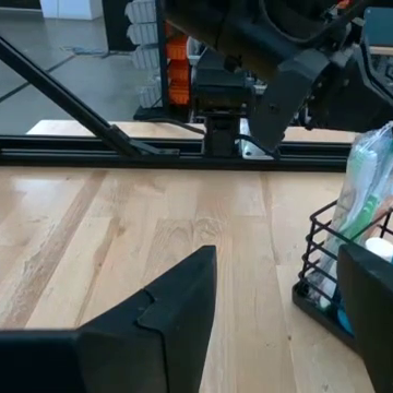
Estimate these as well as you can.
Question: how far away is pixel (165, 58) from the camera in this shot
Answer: 2.503 meters

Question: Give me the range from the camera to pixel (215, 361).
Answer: 0.293 meters

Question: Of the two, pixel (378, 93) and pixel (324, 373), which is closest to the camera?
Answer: Pixel (378, 93)

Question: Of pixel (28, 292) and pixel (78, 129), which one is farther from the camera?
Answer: Pixel (78, 129)

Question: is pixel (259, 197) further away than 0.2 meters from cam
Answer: Yes

